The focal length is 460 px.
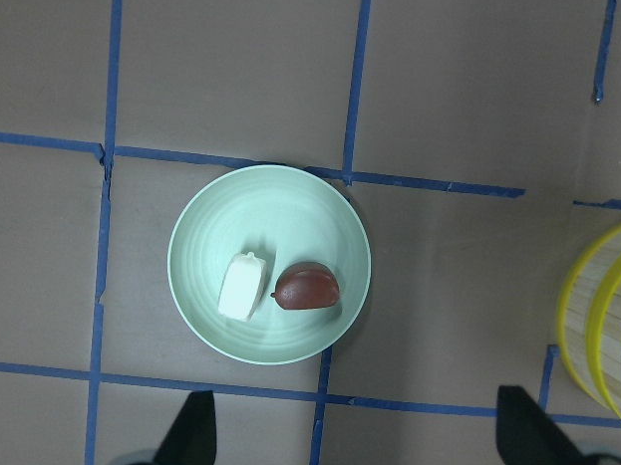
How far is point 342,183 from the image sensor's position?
0.478 m

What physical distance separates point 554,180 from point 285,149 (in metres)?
0.282

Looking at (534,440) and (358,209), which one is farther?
(358,209)

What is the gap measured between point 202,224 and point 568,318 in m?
0.385

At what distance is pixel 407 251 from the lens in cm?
48.5

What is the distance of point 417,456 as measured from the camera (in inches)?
20.00

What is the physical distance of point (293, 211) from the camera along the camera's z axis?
47.6 cm

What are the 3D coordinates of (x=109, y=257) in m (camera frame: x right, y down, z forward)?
(-0.209, 0.026, 0.482)

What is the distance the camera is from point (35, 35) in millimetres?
460

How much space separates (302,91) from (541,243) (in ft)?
0.973

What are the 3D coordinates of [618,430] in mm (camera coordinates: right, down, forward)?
(345, 222, 508)

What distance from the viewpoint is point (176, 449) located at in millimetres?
114

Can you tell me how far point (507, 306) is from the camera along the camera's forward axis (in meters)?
0.492

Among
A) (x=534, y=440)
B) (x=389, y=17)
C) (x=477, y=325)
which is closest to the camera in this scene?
(x=534, y=440)

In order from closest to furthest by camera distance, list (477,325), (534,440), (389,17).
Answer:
1. (534,440)
2. (389,17)
3. (477,325)

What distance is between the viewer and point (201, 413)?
5.23 inches

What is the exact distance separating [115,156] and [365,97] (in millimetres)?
261

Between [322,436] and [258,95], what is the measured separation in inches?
14.57

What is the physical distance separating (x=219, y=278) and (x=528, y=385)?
1.165 feet

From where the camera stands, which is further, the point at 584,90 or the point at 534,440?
the point at 584,90

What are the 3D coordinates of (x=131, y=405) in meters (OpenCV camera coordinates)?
(-0.193, 0.187, 0.498)

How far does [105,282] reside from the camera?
19.06 inches

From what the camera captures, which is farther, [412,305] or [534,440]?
[412,305]
